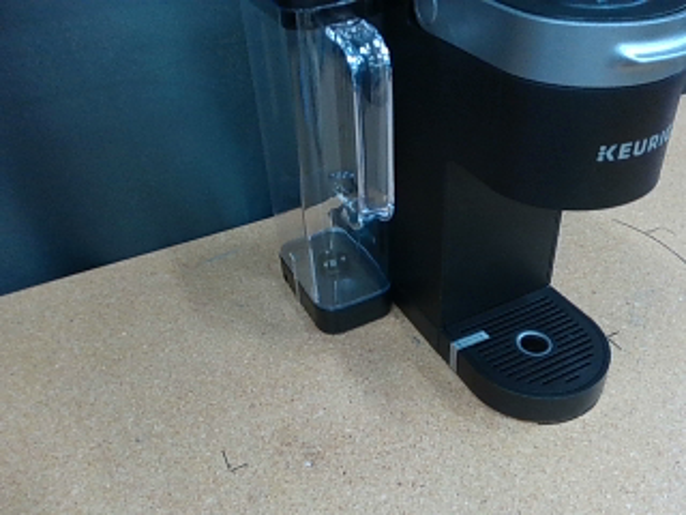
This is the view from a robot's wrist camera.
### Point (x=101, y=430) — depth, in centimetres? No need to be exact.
53 cm

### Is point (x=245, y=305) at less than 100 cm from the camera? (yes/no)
yes

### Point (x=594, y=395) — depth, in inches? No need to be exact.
20 in

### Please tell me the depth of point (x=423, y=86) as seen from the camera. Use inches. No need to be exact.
18 in

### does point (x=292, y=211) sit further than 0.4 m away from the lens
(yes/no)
yes

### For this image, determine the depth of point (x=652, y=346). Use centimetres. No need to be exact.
57 cm

